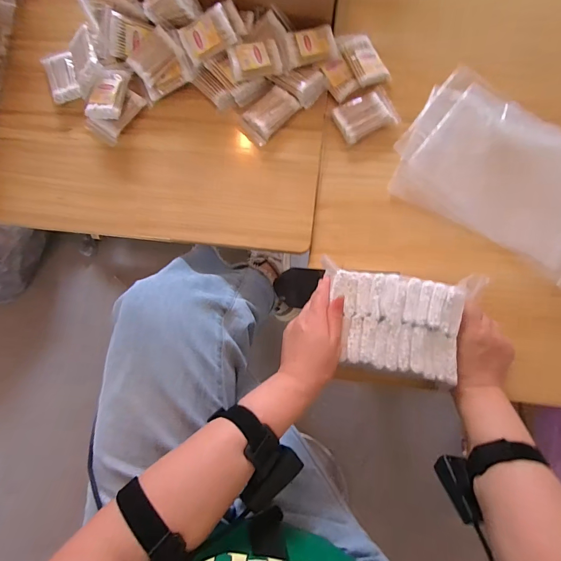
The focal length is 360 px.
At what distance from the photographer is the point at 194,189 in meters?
0.56

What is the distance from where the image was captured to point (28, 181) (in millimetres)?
655

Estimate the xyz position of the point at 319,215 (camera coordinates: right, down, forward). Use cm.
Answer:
(5.9, -9.8, 53.4)

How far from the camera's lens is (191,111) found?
1.831 ft

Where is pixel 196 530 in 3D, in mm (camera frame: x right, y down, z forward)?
(-70, 210, 299)

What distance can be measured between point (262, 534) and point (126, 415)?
0.20 metres

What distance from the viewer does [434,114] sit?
54.5 cm

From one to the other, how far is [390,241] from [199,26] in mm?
420

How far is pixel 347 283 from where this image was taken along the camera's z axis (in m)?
0.45

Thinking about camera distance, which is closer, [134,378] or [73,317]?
[134,378]

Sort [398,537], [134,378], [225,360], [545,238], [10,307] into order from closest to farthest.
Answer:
[134,378]
[225,360]
[545,238]
[398,537]
[10,307]

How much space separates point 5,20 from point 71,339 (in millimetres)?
934

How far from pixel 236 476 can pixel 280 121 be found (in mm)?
475

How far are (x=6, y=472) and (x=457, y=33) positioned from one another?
1.81 meters

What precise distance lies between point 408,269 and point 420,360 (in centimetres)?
15.4

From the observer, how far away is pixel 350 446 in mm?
1021

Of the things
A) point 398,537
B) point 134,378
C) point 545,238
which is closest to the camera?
point 134,378

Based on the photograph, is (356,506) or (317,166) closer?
(317,166)

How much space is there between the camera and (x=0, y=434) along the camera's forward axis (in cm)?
121.8

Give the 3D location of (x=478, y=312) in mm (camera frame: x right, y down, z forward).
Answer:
(259, 42, 463)

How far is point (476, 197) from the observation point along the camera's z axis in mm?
526

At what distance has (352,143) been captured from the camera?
539mm

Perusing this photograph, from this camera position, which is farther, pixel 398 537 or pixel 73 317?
pixel 73 317
